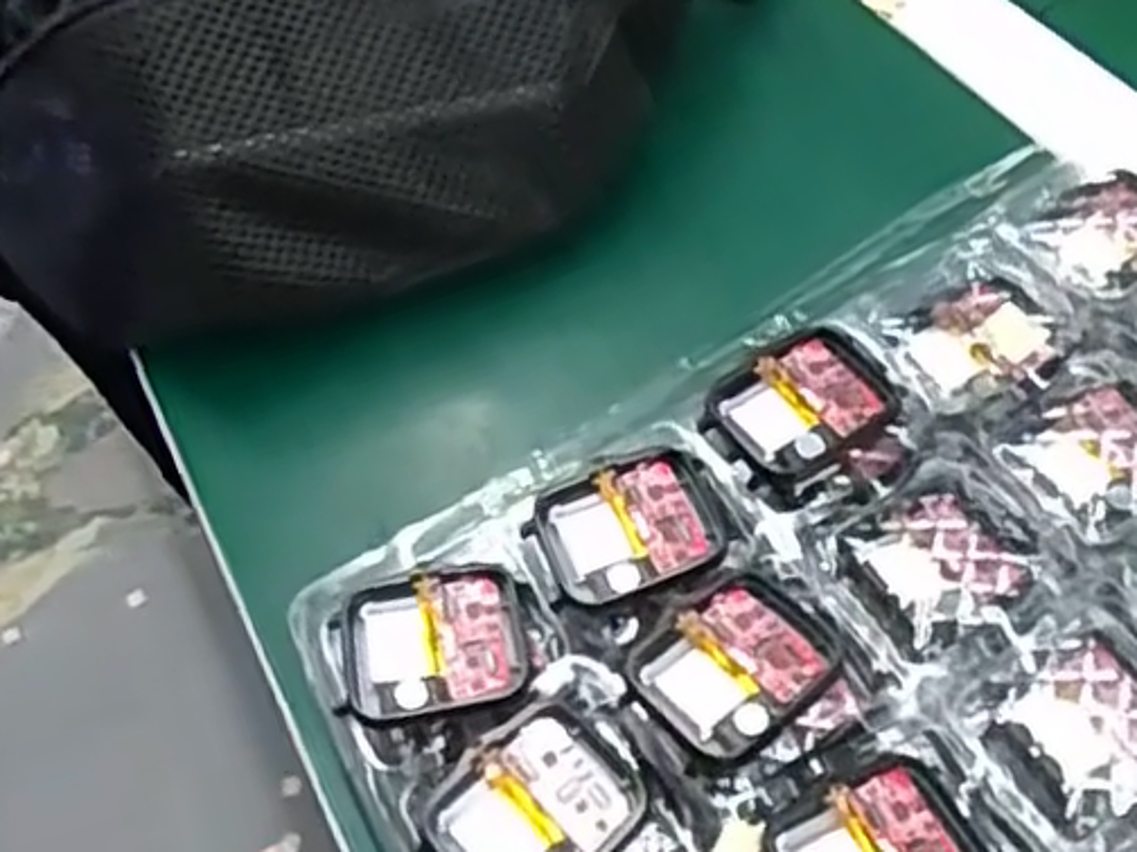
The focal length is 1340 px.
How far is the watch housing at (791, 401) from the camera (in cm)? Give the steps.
Opposite edges: (742, 457), (864, 359)
Real size ≈ 4.1 cm
Apparent size = √((864 − 742)² + (457 − 359)²) = 156 px
Distance from the camera = focal length × real size ÷ apparent size = 1340 × 4.1 ÷ 156 = 35.2 cm
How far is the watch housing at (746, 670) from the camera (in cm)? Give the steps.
Opposite edges: (678, 736), (801, 614)
Real size ≈ 4.0 cm
Apparent size = √((801 − 678)² + (736 − 614)²) = 173 px
Distance from the camera = focal length × real size ÷ apparent size = 1340 × 4.0 ÷ 173 = 31.0 cm
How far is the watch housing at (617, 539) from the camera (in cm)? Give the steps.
Opposite edges: (548, 561), (706, 498)
Real size ≈ 4.3 cm
Apparent size = √((706 − 548)² + (561 − 498)²) = 170 px
Distance from the camera = focal length × real size ÷ apparent size = 1340 × 4.3 ÷ 170 = 33.9 cm
